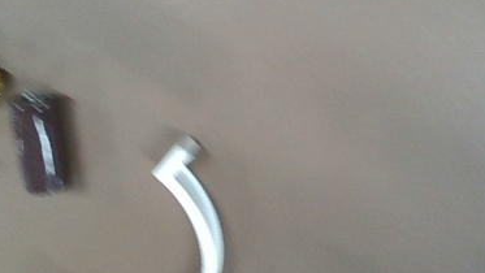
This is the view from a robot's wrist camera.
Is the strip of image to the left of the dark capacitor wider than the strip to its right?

no

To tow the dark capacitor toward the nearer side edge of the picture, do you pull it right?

no

